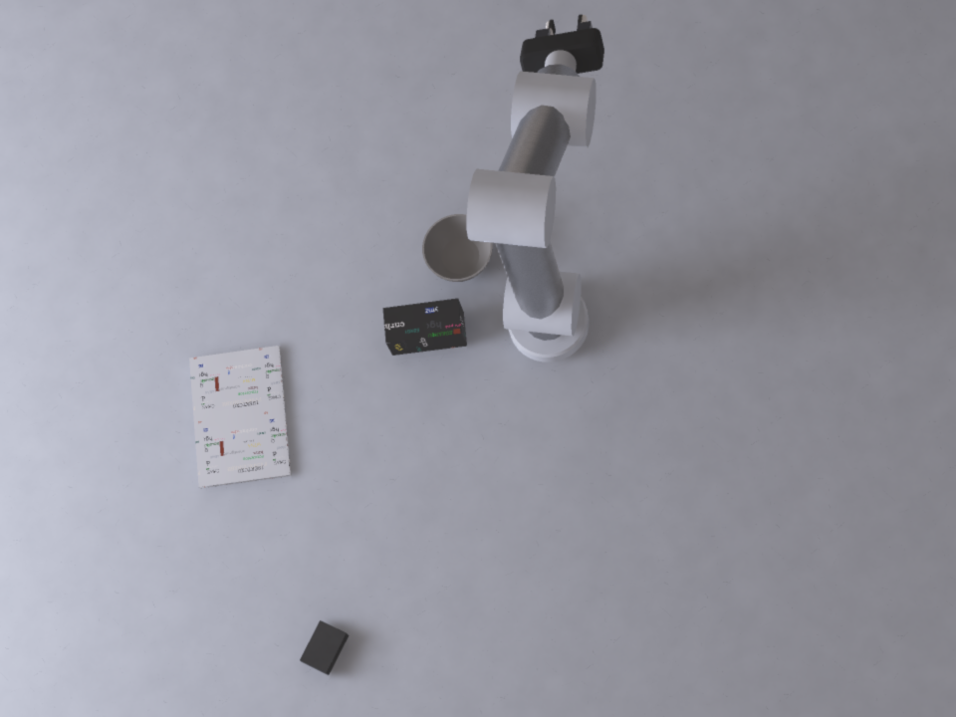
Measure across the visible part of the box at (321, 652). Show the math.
Physical size ≈ 7.1 cm
Opposite edges: (313, 668), (334, 628)
Size in pixels = √((334 − 313)² + (668 − 628)²) = 45 px
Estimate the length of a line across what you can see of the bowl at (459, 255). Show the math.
Physical size ≈ 11.3 cm
Opposite edges: (433, 225), (477, 275)
Size in pixels = √((477 − 433)² + (275 − 225)²) = 67 px
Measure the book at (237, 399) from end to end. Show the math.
Physical size ≈ 22.6 cm
Opposite edges: (233, 351), (245, 481)
Size in pixels = √((245 − 233)² + (481 − 351)²) = 131 px
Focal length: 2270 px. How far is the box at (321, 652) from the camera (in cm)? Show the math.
Depth = focal length × physical size ÷ size in pixels = 2270 × 7.1 ÷ 45 = 358.2 cm
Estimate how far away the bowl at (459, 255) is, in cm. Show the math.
Depth = focal length × physical size ÷ size in pixels = 2270 × 11.3 ÷ 67 = 382.9 cm
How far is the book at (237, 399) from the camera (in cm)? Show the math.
Depth = focal length × physical size ÷ size in pixels = 2270 × 22.6 ÷ 131 = 391.6 cm
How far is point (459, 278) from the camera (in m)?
3.817
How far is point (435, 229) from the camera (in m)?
3.827
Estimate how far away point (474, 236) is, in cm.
322.5
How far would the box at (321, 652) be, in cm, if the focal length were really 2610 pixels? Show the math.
Depth = focal length × physical size ÷ size in pixels = 2610 × 7.1 ÷ 45 = 411.8 cm
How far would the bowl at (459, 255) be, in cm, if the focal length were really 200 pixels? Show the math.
Depth = focal length × physical size ÷ size in pixels = 200 × 11.3 ÷ 67 = 33.7 cm
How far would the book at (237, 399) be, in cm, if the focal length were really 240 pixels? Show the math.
Depth = focal length × physical size ÷ size in pixels = 240 × 22.6 ÷ 131 = 41.4 cm
